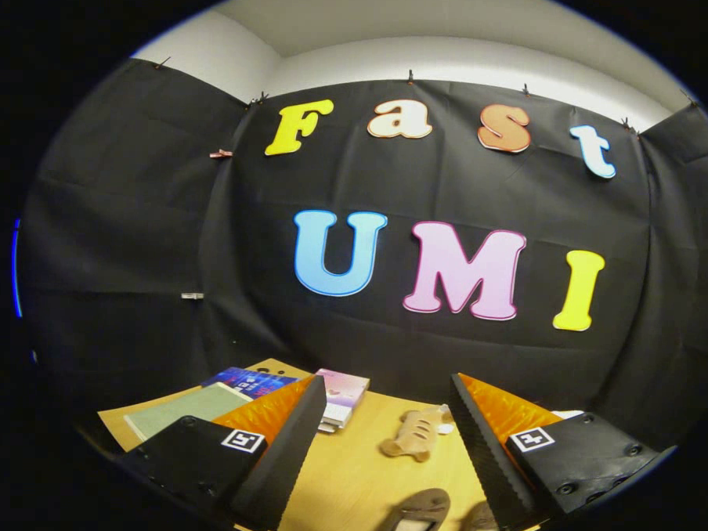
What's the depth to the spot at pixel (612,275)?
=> 21.3 in
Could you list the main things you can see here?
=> Colourful letters, black cloth, books, a tan toy, a table and gripper fingers
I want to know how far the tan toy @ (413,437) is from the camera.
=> 17.0 in
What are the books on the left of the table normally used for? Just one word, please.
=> Reading
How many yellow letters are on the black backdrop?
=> Two yellow letters
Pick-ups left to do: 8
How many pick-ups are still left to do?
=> 8 pick-ups
